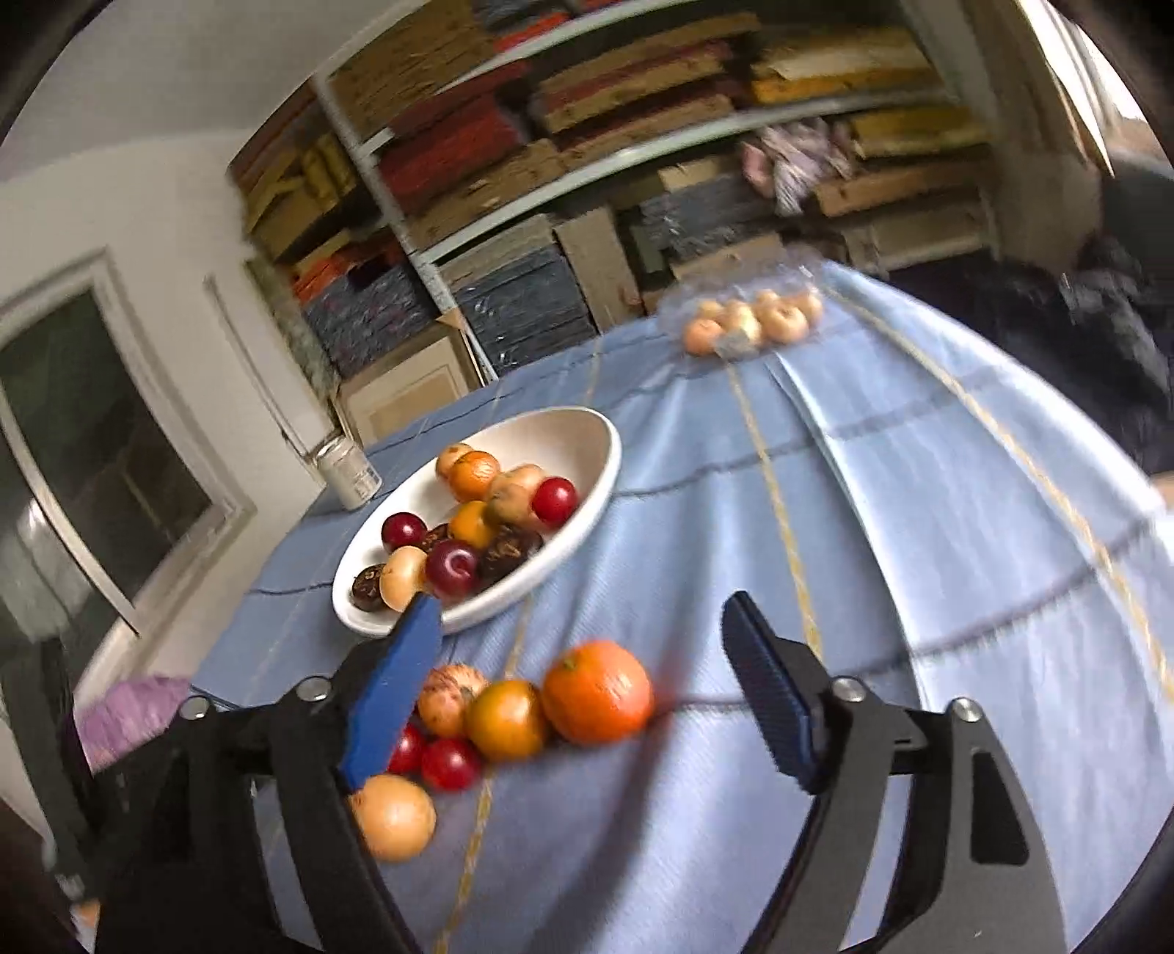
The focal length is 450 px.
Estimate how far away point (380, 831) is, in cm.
13.9
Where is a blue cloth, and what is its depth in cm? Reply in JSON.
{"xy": [947, 571], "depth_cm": 15.0}
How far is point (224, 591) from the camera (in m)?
1.03
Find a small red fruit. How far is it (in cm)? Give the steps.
Pixel: (556, 498)
Edges: (538, 517), (572, 484)
Apparent size = sqrt((572 - 538)^2 + (517 - 484)^2) = 47 px
Physical size: about 3.1 cm
Distance = focal length * physical size / apparent size = 450 * 3.1 / 47 = 29.7 cm
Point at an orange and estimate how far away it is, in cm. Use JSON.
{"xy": [596, 693], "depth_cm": 16.2}
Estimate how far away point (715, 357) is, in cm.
43.0
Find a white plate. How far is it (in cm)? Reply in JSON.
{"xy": [569, 442], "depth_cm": 38.1}
